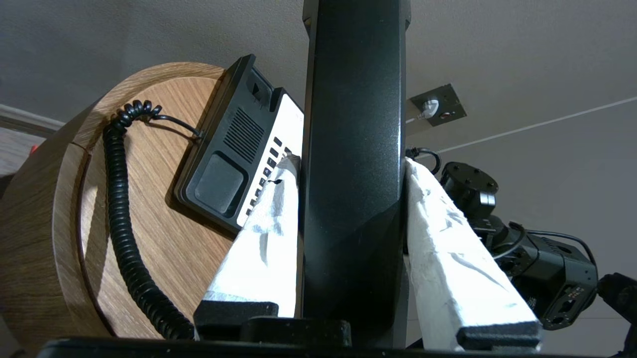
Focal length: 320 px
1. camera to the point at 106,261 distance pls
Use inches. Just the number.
10.8
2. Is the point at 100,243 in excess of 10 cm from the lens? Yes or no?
yes
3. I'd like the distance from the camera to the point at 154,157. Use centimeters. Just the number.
33.0
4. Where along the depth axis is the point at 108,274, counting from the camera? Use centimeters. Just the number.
27.4
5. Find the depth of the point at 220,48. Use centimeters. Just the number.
50.3
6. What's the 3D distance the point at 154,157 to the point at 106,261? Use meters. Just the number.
0.108
